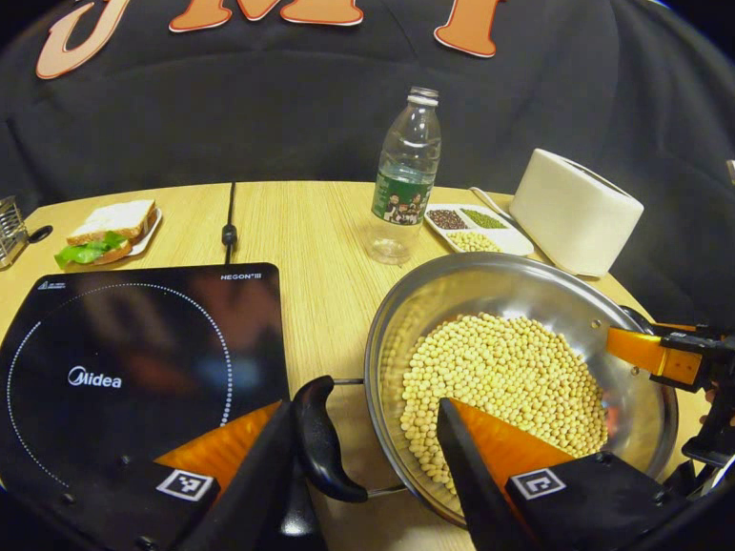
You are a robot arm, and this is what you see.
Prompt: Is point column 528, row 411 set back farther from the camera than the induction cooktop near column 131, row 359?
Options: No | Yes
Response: Yes

